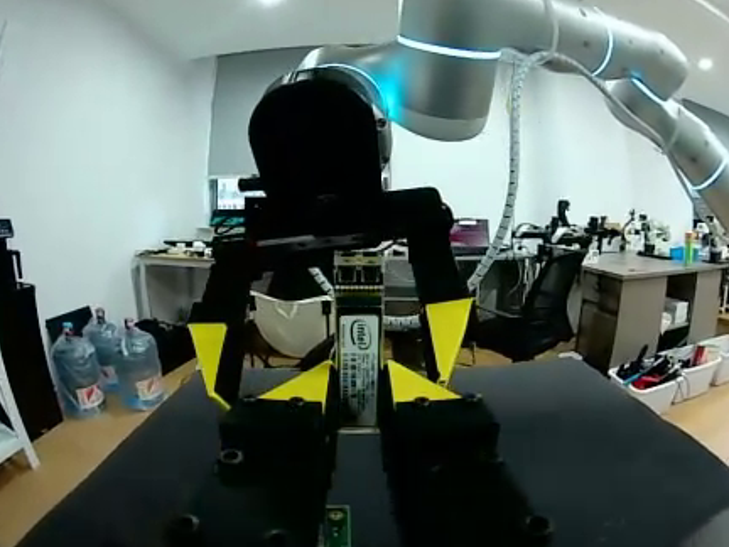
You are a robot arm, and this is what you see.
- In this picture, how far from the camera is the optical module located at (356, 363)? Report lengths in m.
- That's 0.106 metres.
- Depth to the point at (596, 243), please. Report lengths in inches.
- Roughly 71.4 inches.
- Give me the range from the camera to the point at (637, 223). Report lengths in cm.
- 225.5 centimetres.
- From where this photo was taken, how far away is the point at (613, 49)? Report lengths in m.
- Depth: 0.270 metres.
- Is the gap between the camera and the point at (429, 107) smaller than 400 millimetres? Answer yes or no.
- yes
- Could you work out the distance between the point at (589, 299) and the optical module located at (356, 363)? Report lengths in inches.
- Just about 81.8 inches.
